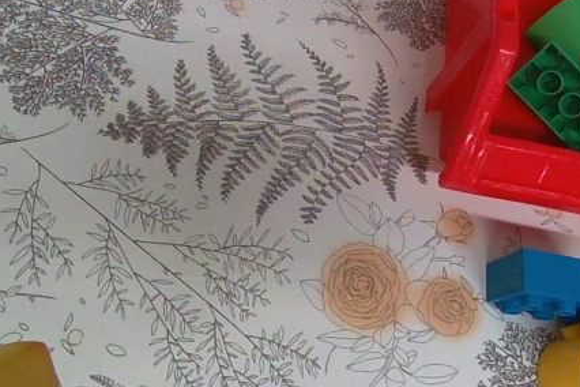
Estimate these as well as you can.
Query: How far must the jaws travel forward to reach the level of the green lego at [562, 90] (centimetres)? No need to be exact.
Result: 20
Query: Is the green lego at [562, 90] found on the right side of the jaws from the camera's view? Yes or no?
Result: Yes.
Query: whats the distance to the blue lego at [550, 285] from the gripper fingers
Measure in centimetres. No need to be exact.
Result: 17
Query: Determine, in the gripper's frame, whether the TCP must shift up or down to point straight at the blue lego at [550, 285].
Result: down
